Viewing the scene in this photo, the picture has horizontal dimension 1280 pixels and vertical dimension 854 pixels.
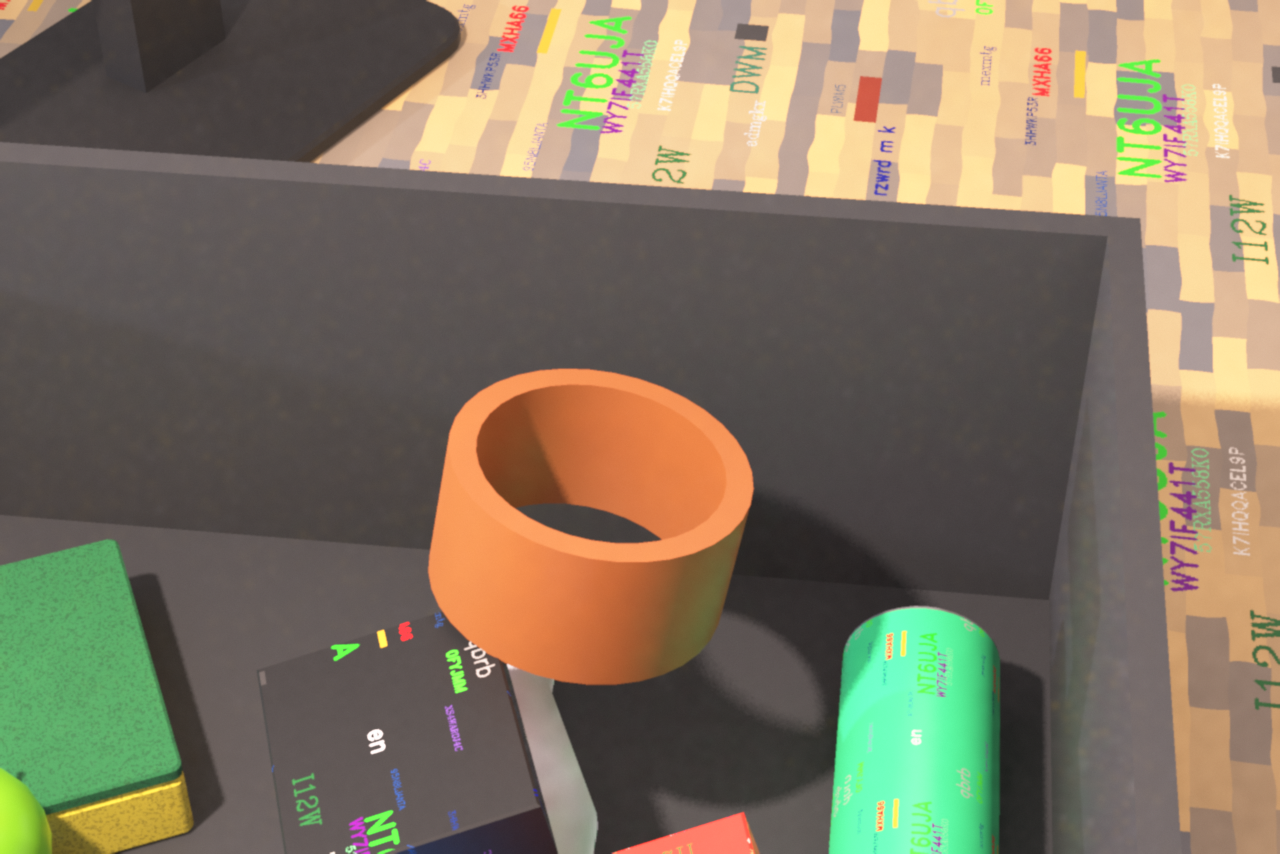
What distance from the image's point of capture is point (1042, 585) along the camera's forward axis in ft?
2.813

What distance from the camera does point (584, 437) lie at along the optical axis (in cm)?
74.9

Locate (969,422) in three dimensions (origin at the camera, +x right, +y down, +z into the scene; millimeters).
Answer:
(113, -2, 809)

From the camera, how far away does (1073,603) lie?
771mm

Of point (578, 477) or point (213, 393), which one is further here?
point (213, 393)

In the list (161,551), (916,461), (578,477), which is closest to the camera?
(578,477)

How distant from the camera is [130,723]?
77.6 cm

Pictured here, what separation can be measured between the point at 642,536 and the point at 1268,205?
357mm

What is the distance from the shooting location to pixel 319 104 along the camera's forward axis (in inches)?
42.79

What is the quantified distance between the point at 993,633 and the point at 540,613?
22.8 centimetres

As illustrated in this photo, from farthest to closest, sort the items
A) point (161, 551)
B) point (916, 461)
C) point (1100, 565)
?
1. point (161, 551)
2. point (916, 461)
3. point (1100, 565)

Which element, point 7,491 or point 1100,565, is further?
point 7,491

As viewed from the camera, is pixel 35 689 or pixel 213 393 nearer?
pixel 35 689

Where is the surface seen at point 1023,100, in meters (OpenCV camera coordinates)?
(0.179, -0.153, 1.105)

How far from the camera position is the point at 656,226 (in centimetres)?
76.8

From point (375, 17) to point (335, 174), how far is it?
1.260ft

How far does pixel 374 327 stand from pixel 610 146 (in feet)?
0.962

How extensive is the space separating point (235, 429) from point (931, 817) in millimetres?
294

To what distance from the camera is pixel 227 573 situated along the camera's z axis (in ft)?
2.867

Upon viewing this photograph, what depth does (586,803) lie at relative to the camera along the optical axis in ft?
2.386

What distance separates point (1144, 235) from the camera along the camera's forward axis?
40.47 inches

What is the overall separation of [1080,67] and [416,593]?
1.489ft

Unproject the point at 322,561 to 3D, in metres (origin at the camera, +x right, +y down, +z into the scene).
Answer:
(-0.118, 0.050, 0.878)
